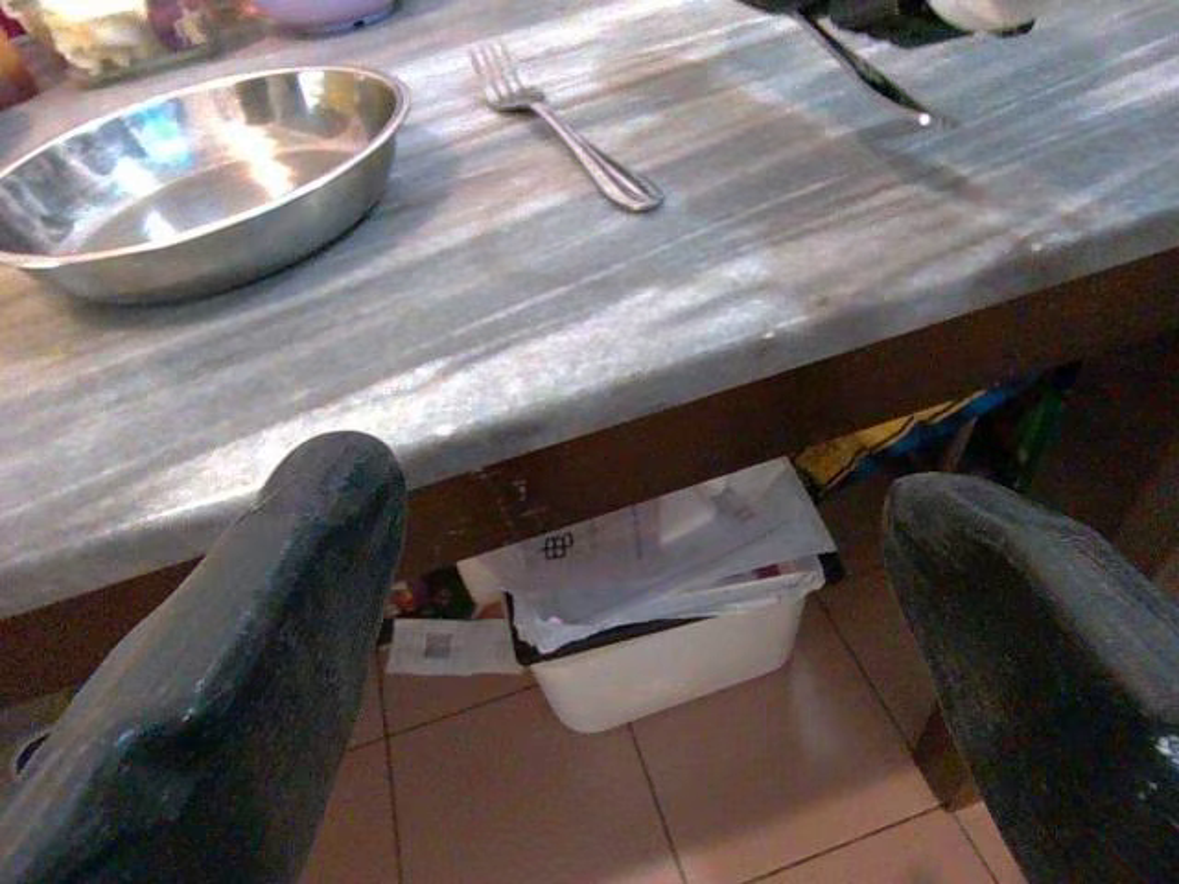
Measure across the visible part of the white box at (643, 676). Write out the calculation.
Actual size ≈ 27.2 cm
Opposite edges: (549, 702), (795, 637)
Size in the image = √((795 - 549)² + (702 - 637)²) = 254 px
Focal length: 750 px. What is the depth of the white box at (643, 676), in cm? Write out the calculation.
Distance from the camera = focal length · actual size / size in the image = 750 · 27.2 / 254 = 80.3 cm
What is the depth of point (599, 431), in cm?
21.5
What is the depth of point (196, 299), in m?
0.266
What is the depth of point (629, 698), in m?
0.819
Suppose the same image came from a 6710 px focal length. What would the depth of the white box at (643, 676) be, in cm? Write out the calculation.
Distance from the camera = focal length · actual size / size in the image = 6710 · 27.2 / 254 = 718.6 cm
